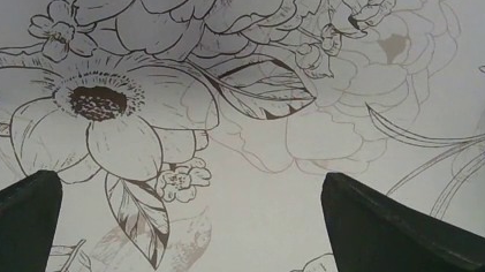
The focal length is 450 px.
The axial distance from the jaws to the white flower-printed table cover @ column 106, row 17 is 2.5 inches.
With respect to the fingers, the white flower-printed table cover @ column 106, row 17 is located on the left.
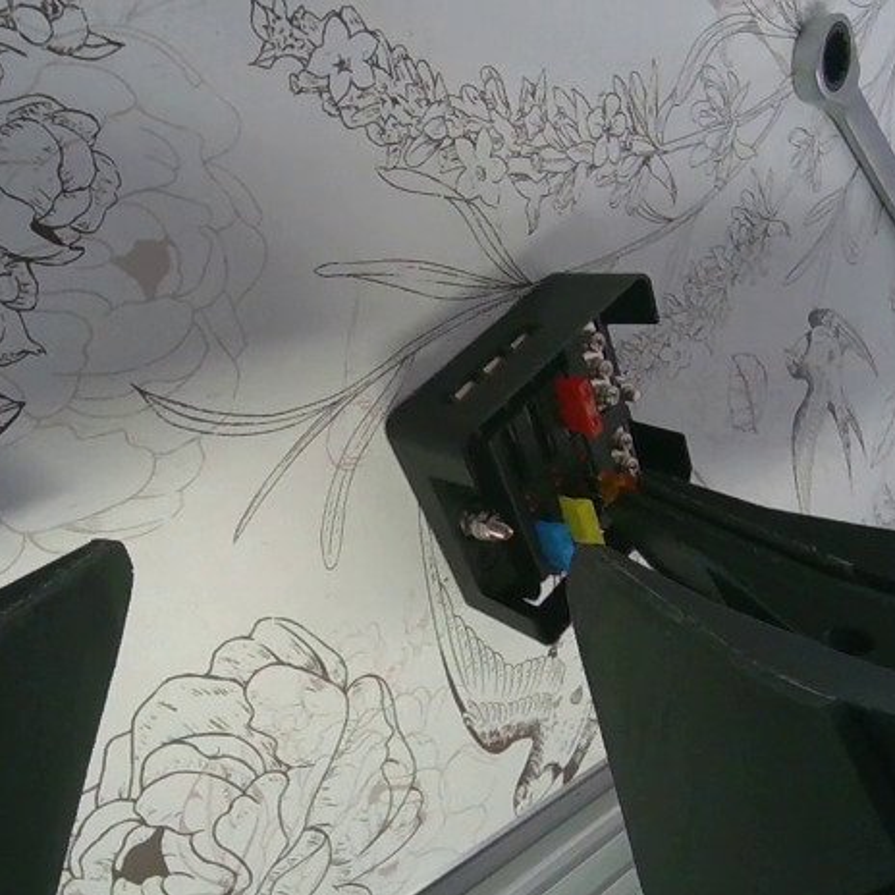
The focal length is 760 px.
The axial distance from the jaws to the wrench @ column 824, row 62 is 9.8 inches.
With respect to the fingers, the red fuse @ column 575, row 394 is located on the right.
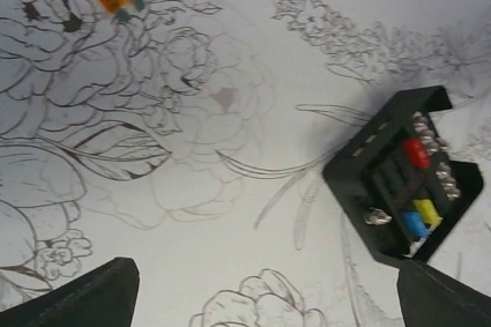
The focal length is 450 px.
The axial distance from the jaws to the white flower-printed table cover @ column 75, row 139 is 2.8 inches.
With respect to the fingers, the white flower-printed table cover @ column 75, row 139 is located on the left.
